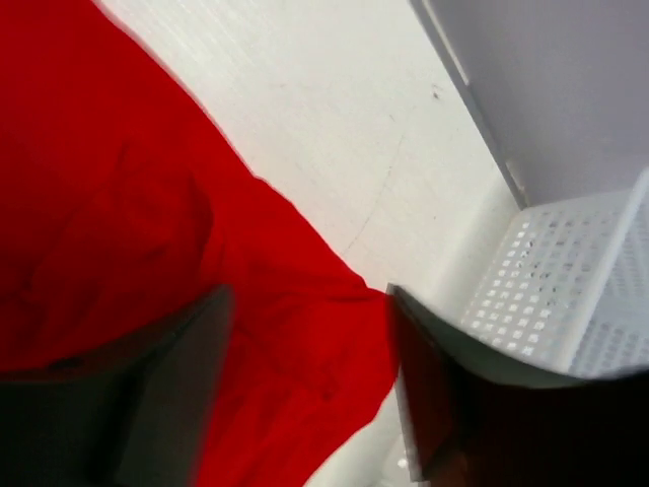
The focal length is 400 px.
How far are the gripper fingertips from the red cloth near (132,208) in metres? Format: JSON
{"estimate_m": 0.091}
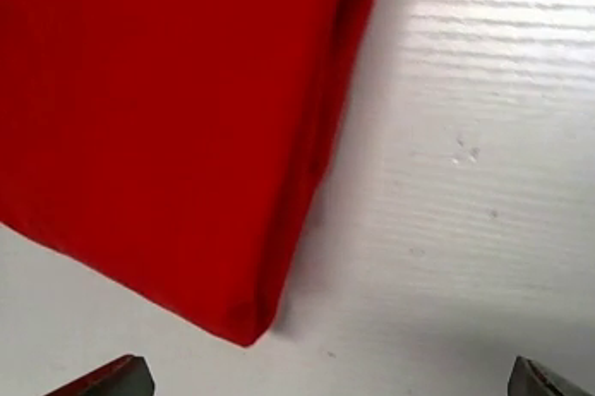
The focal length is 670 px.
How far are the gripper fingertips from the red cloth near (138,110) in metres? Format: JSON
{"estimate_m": 0.162}
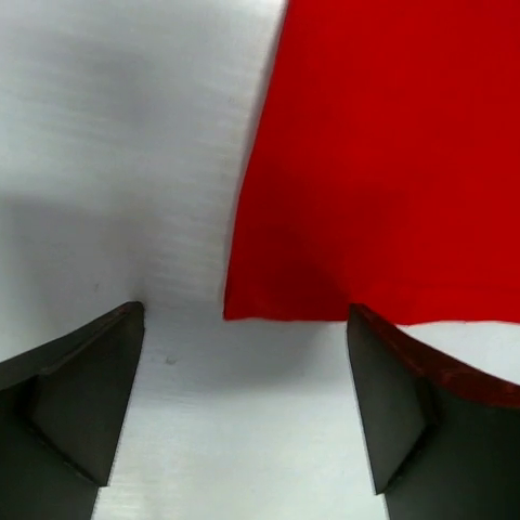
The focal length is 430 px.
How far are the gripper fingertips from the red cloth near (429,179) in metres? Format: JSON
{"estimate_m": 0.076}
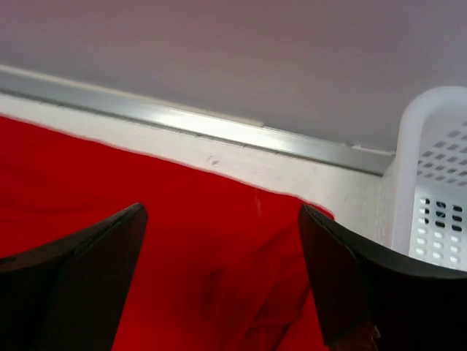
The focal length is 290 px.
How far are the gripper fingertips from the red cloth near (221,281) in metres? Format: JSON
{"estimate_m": 0.122}
